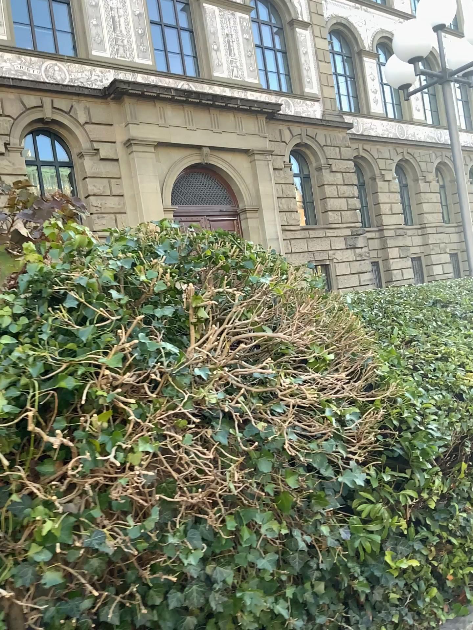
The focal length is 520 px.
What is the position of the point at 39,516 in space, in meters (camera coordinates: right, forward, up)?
(-0.57, 1.51, -0.61)

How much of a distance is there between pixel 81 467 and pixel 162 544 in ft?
1.20

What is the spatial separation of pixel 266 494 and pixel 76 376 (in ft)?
2.63

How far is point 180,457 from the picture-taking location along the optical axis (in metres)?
1.81

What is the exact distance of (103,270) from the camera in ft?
6.73

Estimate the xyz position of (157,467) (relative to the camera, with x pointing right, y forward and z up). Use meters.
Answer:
(-0.26, 1.75, -0.54)

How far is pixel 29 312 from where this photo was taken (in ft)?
6.62

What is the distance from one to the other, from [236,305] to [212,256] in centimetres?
36

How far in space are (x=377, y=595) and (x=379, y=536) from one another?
9.0 inches

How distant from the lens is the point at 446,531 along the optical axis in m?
2.49

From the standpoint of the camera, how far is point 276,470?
6.43 feet

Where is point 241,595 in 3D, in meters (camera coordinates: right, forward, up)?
(0.02, 1.78, -0.98)

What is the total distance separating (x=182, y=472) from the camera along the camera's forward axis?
177 centimetres

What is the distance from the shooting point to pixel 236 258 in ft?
8.26

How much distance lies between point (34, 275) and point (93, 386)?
539mm

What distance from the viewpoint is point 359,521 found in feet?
7.34

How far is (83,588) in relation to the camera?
1.40 meters

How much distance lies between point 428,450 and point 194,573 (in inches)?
53.1
